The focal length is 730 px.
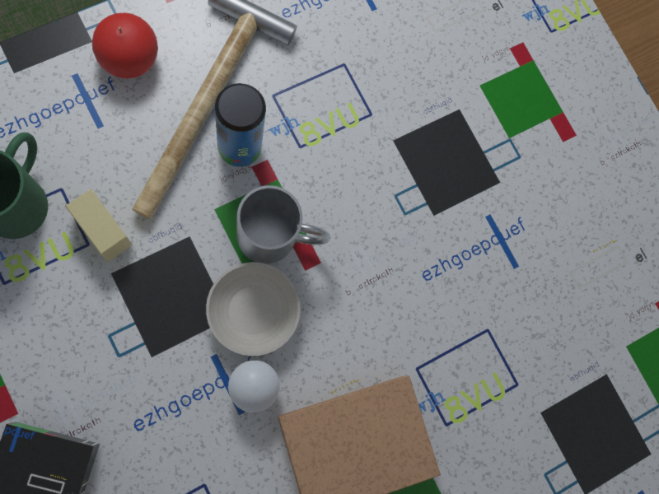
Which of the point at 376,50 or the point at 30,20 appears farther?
the point at 30,20

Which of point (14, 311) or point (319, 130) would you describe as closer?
point (14, 311)

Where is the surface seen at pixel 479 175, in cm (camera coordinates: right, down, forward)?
(18.9, -9.0, 92.2)

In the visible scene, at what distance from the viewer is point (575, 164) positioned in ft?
3.09

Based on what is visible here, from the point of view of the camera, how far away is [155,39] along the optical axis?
0.85m

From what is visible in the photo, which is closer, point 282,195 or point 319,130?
point 282,195

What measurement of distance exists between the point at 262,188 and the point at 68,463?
35.2 centimetres

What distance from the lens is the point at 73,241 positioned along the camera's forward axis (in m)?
0.84

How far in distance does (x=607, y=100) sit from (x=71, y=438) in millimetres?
777

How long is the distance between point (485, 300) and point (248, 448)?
13.04 inches

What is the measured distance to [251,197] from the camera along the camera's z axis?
798mm

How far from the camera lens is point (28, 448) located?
2.494ft

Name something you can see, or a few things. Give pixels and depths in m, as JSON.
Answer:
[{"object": "bowl", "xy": [253, 309], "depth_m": 0.851}, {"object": "box", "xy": [360, 441], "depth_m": 0.809}, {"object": "ball", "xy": [254, 386], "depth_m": 0.783}, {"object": "mug", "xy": [29, 196], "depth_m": 0.770}]

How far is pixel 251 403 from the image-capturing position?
30.97 inches

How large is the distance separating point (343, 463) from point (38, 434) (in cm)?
32.4

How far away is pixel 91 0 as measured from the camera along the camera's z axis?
1134 millimetres

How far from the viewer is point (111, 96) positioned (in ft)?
2.89

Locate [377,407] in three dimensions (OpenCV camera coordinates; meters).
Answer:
(0.054, 0.179, 0.819)
